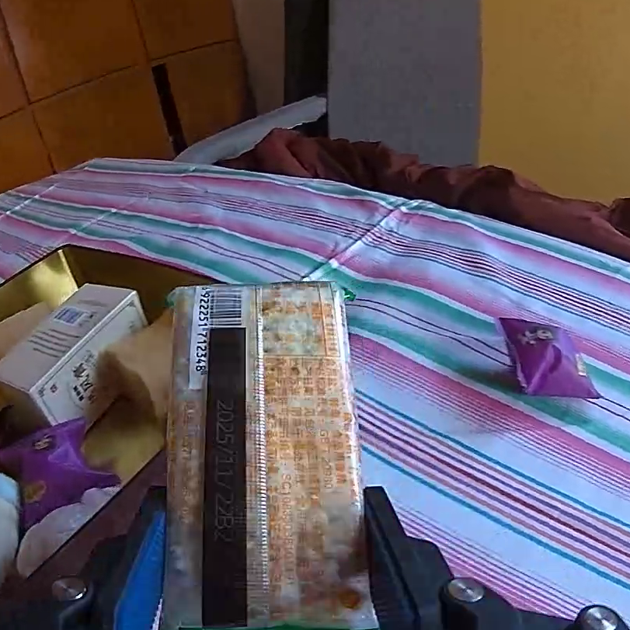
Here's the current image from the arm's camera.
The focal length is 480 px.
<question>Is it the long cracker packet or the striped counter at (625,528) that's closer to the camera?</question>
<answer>long cracker packet</answer>
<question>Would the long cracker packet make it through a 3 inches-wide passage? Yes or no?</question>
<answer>yes</answer>
